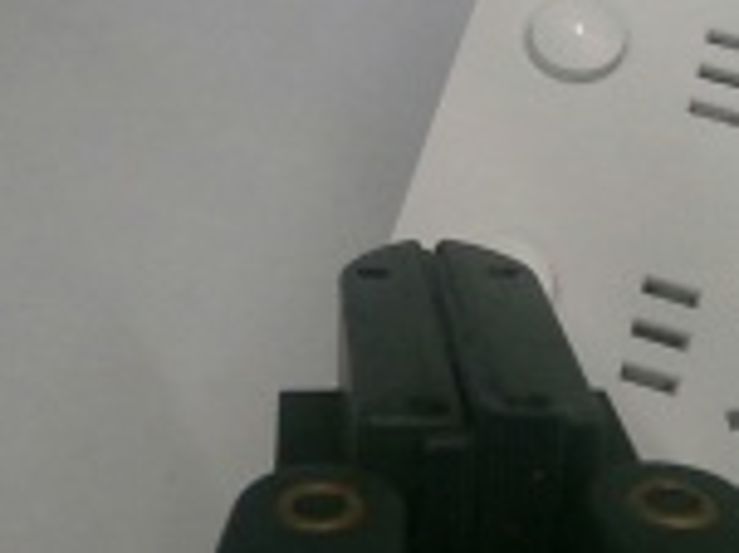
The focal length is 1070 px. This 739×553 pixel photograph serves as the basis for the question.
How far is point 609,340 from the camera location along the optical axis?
5.73 inches

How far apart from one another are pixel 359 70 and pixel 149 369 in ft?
0.22

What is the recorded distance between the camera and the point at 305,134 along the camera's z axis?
0.19 meters

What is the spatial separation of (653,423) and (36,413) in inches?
3.82

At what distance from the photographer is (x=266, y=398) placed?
175 mm

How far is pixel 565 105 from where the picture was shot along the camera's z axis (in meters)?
0.16

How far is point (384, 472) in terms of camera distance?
0.240 ft

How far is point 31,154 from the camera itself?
0.19 meters

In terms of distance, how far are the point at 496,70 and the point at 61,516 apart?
9.7cm

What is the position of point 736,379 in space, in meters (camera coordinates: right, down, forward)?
(0.048, 0.014, 0.143)

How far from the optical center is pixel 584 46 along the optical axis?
16.0cm

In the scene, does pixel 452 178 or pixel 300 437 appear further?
pixel 452 178

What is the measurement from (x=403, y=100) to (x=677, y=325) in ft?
0.24

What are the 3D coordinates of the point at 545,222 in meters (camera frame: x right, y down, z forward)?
(0.025, -0.008, 0.152)

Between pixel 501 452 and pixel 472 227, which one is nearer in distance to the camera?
pixel 501 452

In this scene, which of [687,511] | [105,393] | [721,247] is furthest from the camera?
[105,393]

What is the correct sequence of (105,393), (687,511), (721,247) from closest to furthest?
(687,511) < (721,247) < (105,393)

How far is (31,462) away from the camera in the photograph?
0.17 meters

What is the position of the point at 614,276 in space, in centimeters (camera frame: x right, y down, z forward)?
(3.3, 0.0, 14.9)

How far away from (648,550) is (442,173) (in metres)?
0.10

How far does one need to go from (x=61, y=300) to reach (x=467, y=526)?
4.84 inches

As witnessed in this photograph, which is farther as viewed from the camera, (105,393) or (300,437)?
(105,393)

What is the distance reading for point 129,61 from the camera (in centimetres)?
19.8
